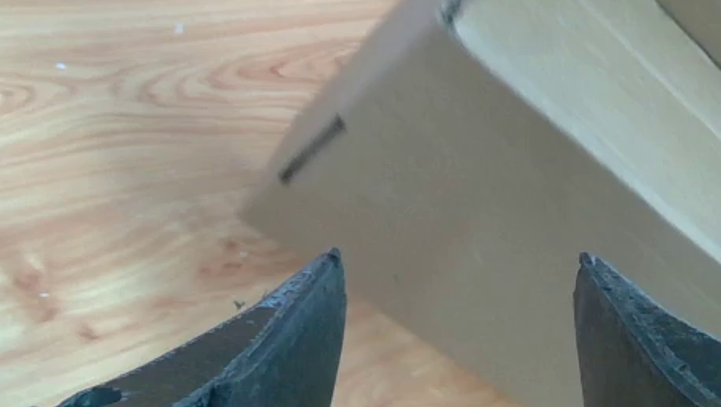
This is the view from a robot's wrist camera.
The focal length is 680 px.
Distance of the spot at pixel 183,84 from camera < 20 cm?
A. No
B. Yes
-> A
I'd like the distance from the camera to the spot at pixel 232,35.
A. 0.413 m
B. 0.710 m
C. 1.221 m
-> A
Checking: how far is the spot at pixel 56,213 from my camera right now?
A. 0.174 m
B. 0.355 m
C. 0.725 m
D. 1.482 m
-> B
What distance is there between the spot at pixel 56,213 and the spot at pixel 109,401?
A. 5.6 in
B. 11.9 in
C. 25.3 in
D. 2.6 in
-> B
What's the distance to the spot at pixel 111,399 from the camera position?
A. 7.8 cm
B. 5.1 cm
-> A
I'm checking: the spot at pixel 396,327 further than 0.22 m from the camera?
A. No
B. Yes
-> B
